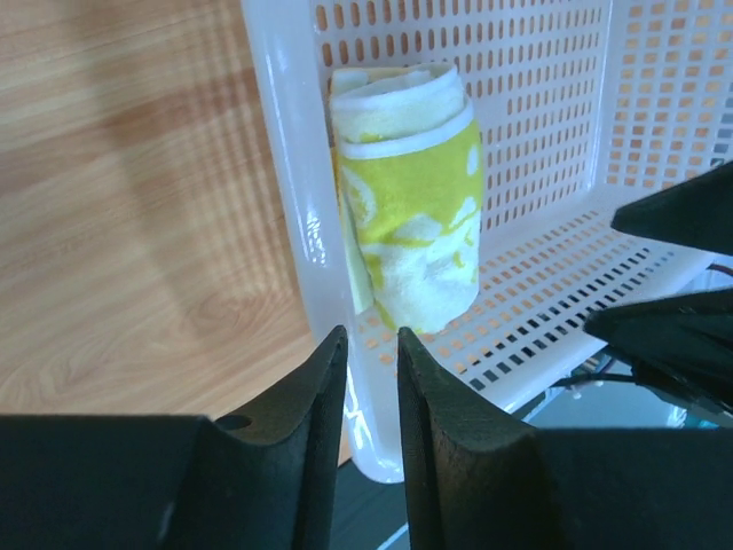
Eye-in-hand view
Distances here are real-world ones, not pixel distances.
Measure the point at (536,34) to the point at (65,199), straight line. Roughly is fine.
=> 11 in.
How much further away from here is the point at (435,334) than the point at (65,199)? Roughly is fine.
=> 3 in.
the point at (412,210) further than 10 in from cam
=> No.
